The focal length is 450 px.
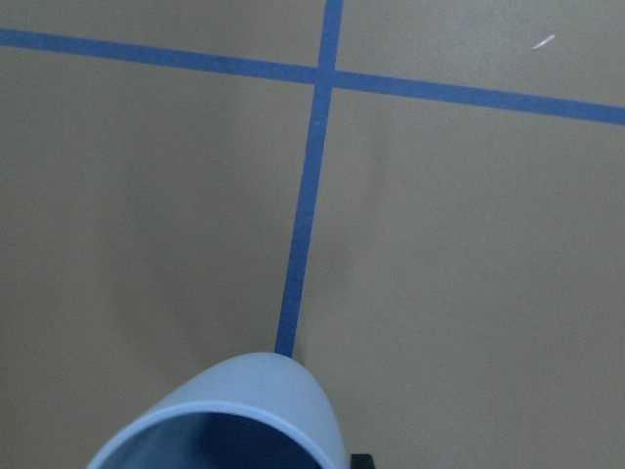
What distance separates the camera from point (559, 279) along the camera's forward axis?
24.6 cm

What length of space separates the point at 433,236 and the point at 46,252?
0.215 m

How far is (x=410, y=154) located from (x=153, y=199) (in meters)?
0.145

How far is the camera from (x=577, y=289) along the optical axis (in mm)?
246

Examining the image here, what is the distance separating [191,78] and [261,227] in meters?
0.093

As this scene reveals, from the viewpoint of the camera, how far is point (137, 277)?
251 mm

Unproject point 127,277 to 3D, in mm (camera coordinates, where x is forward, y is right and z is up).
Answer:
(251, -103, -23)

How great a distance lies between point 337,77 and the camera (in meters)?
0.255

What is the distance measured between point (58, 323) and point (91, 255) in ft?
0.137

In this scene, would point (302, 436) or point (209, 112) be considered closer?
point (302, 436)

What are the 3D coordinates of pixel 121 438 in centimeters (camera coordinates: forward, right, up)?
(12.6, -5.3, -5.6)

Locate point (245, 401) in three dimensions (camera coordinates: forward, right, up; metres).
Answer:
(0.127, -0.019, -0.046)

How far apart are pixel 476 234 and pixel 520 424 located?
10.4cm

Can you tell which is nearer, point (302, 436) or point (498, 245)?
point (302, 436)

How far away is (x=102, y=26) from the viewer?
26.0 centimetres

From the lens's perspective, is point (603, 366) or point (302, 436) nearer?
point (302, 436)

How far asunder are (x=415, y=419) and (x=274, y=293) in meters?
0.101

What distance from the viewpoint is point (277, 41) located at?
0.257 meters

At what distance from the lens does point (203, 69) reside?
0.257 m

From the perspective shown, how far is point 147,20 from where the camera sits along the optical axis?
0.853ft

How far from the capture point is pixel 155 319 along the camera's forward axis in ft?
0.819
